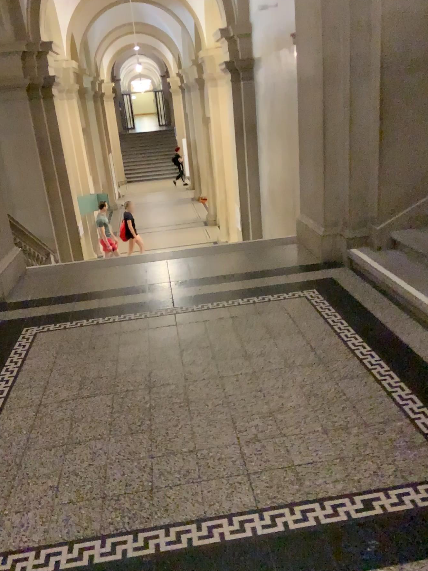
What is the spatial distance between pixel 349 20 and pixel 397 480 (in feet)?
11.2

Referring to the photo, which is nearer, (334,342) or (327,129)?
(334,342)

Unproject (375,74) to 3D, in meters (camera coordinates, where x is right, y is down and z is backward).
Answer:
(1.24, -1.62, -3.93)

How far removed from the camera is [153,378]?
299 cm

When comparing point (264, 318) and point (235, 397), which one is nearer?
point (235, 397)

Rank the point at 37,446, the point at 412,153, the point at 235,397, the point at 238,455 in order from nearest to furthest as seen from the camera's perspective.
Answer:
the point at 238,455
the point at 37,446
the point at 235,397
the point at 412,153

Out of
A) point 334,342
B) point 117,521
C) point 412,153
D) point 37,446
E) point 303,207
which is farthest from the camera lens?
point 303,207

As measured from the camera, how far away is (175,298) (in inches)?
163

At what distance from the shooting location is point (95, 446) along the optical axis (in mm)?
2429

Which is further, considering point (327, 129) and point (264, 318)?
point (327, 129)

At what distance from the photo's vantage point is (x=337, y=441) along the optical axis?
7.56 feet

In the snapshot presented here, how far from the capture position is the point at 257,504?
2007 mm

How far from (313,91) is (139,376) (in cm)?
298

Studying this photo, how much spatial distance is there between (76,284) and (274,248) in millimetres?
1845

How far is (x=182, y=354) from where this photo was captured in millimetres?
3241

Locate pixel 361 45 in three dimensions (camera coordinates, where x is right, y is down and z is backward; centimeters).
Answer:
(114, -186, -394)

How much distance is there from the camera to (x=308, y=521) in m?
1.90

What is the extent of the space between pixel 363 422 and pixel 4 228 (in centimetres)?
370

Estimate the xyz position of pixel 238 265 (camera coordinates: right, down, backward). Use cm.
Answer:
(22, -18, -461)

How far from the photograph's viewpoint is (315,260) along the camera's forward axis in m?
4.59

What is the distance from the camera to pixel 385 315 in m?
3.47

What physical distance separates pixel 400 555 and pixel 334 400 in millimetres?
933

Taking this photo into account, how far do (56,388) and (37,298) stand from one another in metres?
1.63
